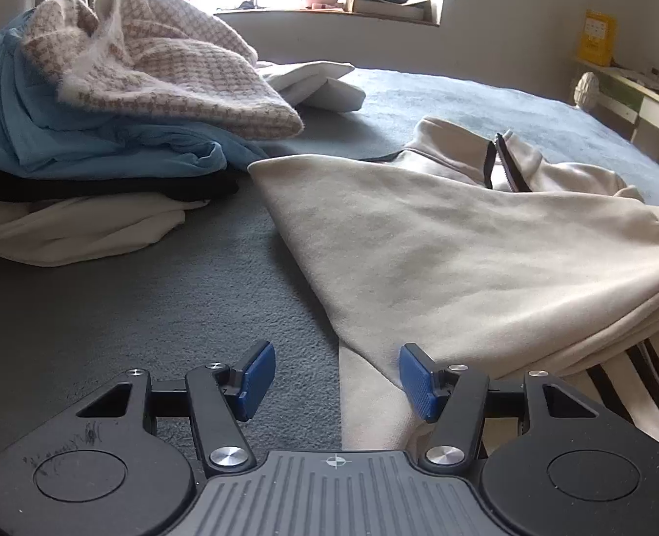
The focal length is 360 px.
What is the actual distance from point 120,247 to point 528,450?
26.9 cm

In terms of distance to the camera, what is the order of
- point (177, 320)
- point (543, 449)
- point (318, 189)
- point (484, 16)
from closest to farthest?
point (543, 449) < point (177, 320) < point (318, 189) < point (484, 16)

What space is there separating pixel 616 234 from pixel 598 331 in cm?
14.3

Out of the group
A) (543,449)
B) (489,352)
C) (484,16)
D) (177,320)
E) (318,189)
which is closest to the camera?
(543,449)

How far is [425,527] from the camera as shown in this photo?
0.045 m

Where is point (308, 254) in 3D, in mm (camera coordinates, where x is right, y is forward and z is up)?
(-13, 215, 8)

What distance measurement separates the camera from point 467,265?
21.2 cm

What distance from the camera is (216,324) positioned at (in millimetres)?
198

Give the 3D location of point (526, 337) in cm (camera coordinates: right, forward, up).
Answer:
(9.8, 16.2, -3.5)

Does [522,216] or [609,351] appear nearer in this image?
[609,351]

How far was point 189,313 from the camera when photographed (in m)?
0.204

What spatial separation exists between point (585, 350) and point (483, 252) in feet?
0.298

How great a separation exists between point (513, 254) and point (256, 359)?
17.8 centimetres

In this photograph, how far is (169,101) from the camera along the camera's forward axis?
0.857 ft

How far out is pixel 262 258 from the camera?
24.4 cm

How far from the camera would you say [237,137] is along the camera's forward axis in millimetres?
310

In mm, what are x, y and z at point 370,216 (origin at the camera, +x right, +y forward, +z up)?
(25, 225, 32)

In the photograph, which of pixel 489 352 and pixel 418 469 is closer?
pixel 418 469

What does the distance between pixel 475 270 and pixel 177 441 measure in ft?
0.614

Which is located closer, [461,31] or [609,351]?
[609,351]

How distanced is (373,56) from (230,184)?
1.377m

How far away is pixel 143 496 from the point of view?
48 millimetres

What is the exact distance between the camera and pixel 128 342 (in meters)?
0.182
